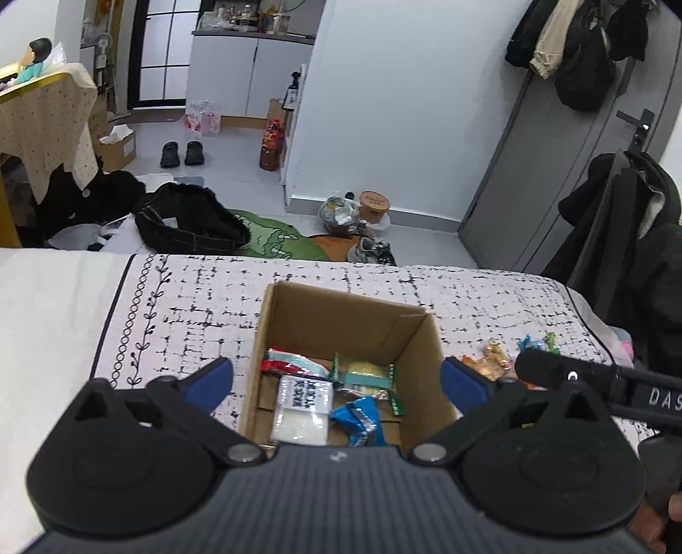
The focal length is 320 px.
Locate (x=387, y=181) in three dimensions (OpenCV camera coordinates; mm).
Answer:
(235, -481, 1421)

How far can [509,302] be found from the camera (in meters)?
0.472

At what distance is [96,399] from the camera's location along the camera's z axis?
0.069m

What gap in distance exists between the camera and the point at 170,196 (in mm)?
900

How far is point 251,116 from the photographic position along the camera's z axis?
2.122 meters

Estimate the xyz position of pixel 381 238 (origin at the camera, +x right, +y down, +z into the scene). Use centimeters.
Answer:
(20.1, -21.2, 142.8)

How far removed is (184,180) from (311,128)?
0.713 metres

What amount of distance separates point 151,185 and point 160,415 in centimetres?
157.9

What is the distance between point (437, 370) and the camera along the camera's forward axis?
258mm

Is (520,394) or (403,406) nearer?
(520,394)

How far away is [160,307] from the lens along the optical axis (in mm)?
341

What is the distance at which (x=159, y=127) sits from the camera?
1.947 meters

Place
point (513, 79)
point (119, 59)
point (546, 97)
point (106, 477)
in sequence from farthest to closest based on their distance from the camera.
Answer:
point (119, 59) > point (513, 79) > point (546, 97) > point (106, 477)

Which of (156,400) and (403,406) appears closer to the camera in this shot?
(156,400)

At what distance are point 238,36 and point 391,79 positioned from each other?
141.8 cm

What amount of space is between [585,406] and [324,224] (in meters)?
1.302

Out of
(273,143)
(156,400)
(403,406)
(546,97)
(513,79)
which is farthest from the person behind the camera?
(273,143)

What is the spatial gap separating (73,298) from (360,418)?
379 millimetres

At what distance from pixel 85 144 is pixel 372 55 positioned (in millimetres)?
1055

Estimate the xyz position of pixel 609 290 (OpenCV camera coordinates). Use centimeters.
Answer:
(52.8, 1.2, 44.5)

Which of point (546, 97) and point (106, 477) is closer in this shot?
point (106, 477)

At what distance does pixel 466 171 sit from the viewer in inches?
55.75

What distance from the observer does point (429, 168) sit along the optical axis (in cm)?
139.2
